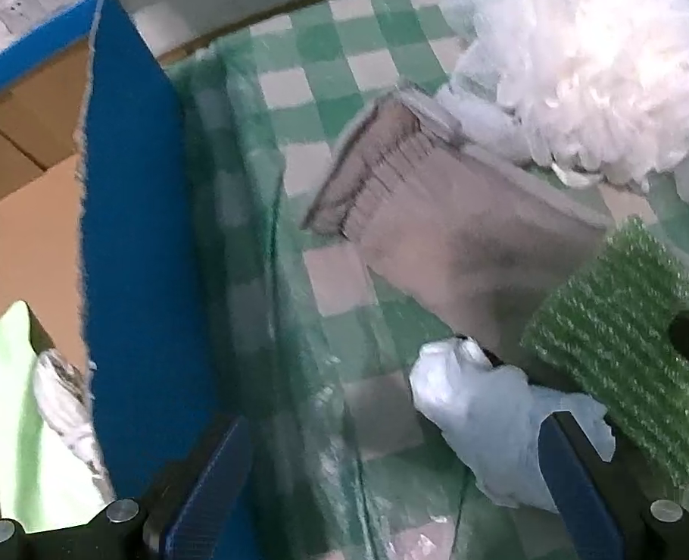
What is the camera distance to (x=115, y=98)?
0.596 ft

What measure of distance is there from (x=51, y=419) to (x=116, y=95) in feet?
0.530

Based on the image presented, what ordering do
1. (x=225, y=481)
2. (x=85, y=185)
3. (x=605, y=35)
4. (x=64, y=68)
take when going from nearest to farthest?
(x=225, y=481), (x=85, y=185), (x=605, y=35), (x=64, y=68)

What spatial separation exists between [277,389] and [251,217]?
9.1 centimetres

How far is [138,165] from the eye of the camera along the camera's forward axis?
0.645ft

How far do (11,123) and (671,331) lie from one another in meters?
0.374

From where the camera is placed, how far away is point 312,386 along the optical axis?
0.207 m

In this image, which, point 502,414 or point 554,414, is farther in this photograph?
point 502,414

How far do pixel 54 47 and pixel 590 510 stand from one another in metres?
0.314

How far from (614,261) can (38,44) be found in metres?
0.319

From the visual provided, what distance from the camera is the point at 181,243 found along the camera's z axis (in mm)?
229

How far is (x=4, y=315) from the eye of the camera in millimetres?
265

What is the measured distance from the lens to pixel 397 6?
0.976 ft

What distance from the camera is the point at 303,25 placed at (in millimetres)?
293

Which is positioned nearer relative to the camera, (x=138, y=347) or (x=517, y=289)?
(x=138, y=347)

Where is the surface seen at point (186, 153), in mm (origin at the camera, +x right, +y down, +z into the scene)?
(-99, -78, 270)

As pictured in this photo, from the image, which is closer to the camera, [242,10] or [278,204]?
[278,204]

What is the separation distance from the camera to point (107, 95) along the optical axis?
17.3cm

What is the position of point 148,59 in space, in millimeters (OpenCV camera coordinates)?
(-120, -130, 238)

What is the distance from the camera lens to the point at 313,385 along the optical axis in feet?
0.681

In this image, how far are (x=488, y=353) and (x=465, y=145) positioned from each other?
0.302 ft

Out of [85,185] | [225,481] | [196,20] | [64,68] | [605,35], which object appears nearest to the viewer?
[225,481]

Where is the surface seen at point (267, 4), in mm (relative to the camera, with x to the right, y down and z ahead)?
(-166, -549, 809)
